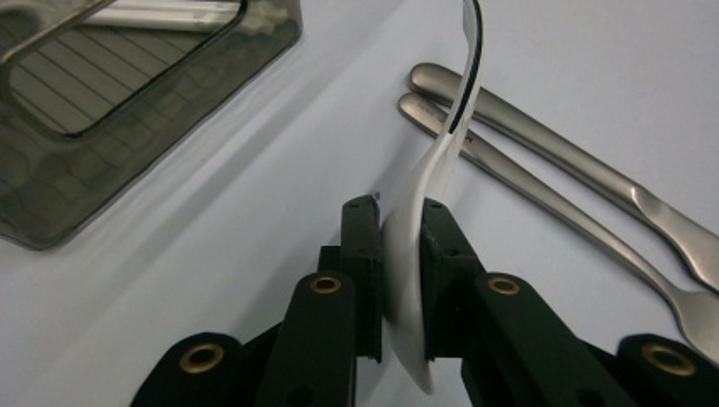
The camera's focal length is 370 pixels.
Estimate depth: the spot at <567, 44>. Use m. 0.188 metres
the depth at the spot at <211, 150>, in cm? 15.8 centimetres
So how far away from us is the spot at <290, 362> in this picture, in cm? 5.2 centimetres
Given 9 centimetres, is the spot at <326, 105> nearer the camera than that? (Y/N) N
